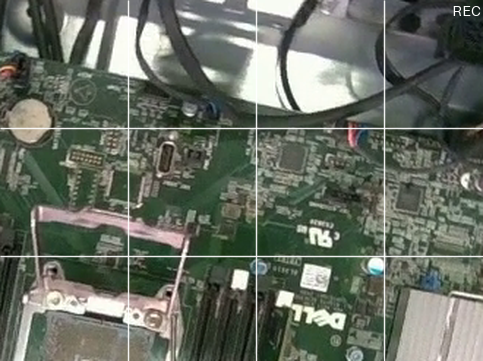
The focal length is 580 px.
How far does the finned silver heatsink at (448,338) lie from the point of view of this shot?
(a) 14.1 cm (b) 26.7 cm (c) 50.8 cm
b
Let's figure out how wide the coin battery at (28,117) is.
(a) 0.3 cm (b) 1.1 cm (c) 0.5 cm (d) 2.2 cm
d
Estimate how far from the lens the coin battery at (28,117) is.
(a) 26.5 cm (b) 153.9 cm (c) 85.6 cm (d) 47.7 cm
a
